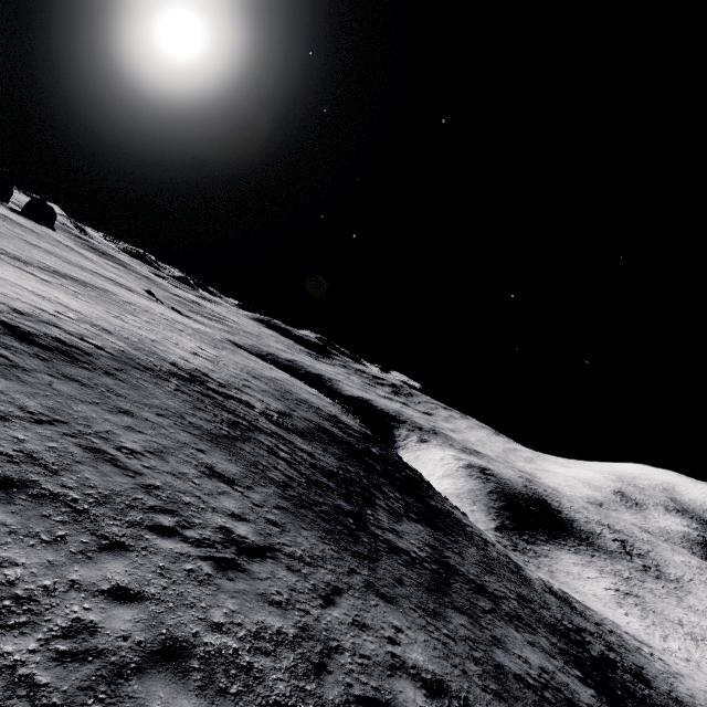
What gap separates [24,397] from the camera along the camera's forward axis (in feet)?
29.4

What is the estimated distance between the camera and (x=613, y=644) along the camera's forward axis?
79.5ft

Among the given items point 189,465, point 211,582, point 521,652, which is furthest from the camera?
point 521,652

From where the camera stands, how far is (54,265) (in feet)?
103

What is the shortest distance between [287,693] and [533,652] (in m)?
14.5

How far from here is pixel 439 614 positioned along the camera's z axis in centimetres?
1243

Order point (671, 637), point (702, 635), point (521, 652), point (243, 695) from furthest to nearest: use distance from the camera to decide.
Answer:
1. point (702, 635)
2. point (671, 637)
3. point (521, 652)
4. point (243, 695)

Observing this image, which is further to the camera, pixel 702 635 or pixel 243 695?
pixel 702 635

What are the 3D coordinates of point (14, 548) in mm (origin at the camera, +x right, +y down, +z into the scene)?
(-5115, 2945, 5340)

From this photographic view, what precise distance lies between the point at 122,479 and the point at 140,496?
0.62m

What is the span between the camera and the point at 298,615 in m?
7.86

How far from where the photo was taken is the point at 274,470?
14.3 metres

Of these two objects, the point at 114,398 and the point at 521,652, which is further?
the point at 521,652

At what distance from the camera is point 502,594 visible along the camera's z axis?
62.8 ft

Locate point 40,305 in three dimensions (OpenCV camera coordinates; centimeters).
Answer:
(-1445, -222, 1631)

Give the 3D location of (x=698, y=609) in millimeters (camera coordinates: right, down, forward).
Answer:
(62866, 46571, 64375)

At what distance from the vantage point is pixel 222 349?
32.7 m

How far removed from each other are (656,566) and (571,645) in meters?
88.3

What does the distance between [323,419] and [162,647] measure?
74.1ft

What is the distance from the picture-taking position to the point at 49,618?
4770mm

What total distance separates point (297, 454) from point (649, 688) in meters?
24.8

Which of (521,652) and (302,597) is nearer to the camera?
(302,597)

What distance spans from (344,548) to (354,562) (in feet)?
2.01
